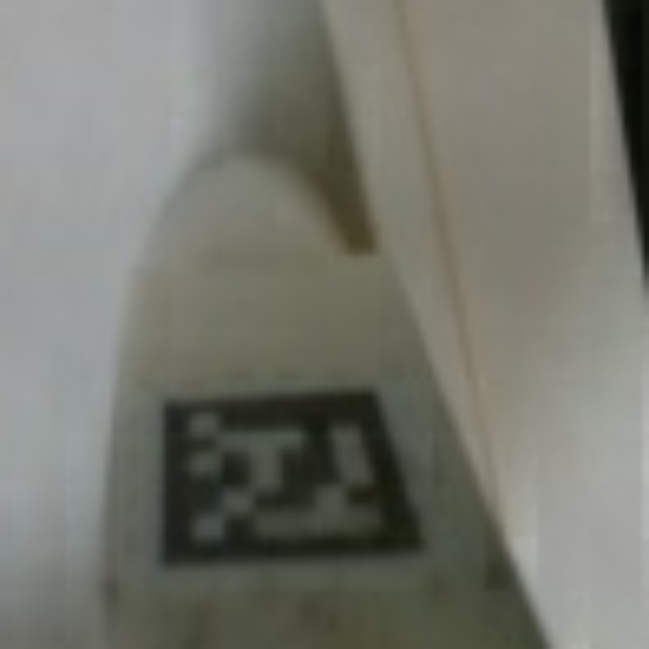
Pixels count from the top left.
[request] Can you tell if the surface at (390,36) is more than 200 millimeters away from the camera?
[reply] No.
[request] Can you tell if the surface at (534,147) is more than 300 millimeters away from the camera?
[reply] No.
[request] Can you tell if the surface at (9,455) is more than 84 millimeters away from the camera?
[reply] Yes.
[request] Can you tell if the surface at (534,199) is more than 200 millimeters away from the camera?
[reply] No.
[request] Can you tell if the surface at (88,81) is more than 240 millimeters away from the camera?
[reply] No.
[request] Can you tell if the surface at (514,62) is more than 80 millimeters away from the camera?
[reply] Yes.
